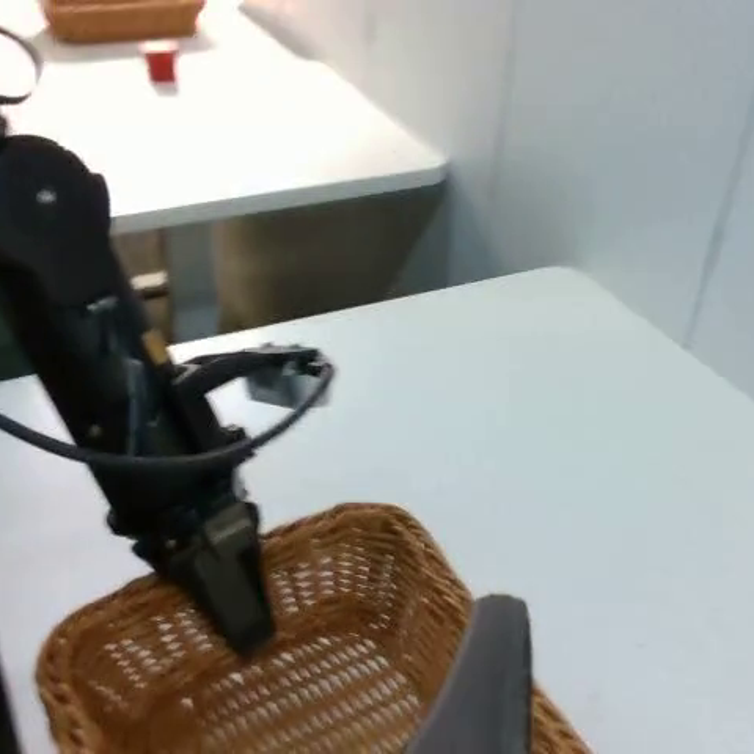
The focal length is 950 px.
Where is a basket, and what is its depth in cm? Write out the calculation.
Location: (79, 22)
Endpoints: (49, 21), (195, 21)
Apparent size = 195 - 49 = 146 px
Real size ≈ 24.6 cm
Depth = focal length · real size / apparent size = 950 · 24.6 / 146 = 160.1 cm
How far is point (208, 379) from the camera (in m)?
0.458
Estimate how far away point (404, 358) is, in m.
0.950
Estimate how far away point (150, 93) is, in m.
1.461
